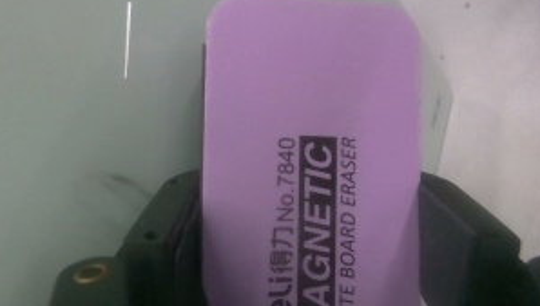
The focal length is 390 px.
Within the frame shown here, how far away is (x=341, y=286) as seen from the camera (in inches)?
3.02

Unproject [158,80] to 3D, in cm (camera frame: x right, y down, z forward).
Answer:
(-2.9, -1.9, 10.2)

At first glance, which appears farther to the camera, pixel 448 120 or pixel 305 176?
pixel 448 120

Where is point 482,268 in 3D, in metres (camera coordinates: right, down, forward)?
(0.036, 0.020, 0.066)

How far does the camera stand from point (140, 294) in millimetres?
66

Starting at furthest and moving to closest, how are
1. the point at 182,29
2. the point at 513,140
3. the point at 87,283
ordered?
the point at 513,140 > the point at 182,29 > the point at 87,283

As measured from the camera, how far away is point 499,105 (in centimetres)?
22.1

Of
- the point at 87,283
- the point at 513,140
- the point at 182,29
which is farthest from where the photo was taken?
the point at 513,140

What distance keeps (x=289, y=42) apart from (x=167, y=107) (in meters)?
0.039

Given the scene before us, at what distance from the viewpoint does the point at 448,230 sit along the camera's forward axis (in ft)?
0.235

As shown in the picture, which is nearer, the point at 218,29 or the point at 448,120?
the point at 218,29

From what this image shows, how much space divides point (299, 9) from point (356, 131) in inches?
1.06

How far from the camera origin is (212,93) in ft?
0.258

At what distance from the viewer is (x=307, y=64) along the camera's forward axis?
0.080 meters

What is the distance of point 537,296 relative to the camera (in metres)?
0.059

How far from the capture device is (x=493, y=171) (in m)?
0.202

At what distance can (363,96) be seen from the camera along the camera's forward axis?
0.266 ft

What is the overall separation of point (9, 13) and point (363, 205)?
10.1cm

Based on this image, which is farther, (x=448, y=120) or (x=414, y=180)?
(x=448, y=120)

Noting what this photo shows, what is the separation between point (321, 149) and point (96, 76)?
0.058 metres

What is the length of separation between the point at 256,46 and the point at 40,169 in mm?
57

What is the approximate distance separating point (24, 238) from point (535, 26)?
281 millimetres

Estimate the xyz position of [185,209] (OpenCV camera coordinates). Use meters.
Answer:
(-0.017, 0.011, 0.077)
